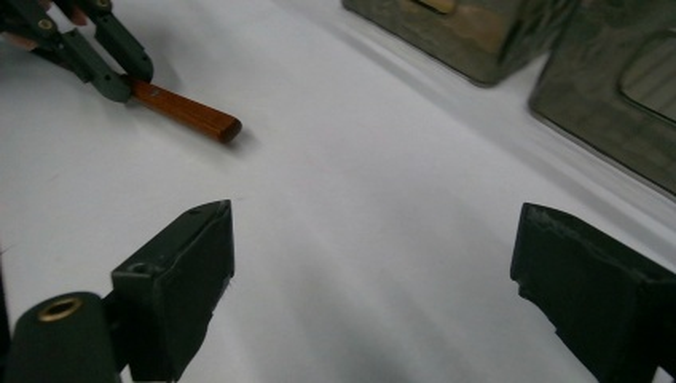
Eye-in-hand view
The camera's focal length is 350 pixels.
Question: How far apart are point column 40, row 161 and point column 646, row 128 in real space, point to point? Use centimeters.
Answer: about 31.3 cm

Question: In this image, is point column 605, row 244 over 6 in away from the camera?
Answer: no

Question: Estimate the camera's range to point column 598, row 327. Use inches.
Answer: about 2.7 in

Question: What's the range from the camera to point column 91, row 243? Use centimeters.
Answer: about 16.6 cm

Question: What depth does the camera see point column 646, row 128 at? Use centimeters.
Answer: about 14.7 cm

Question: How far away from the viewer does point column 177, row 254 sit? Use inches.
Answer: about 2.5 in

